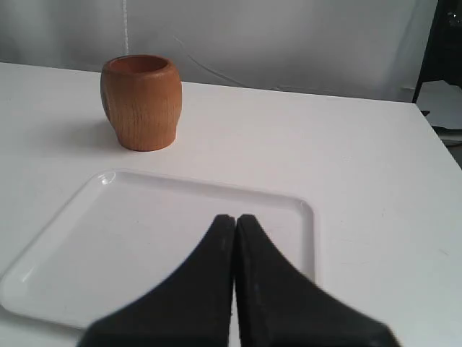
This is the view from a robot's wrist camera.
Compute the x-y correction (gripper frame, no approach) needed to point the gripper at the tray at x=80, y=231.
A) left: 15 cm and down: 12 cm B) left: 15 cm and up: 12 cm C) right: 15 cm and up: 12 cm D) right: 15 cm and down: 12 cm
A
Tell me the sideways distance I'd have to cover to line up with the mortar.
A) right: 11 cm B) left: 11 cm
B
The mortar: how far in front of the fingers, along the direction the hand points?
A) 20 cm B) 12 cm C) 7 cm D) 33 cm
D
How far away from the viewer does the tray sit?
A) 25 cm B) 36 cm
B
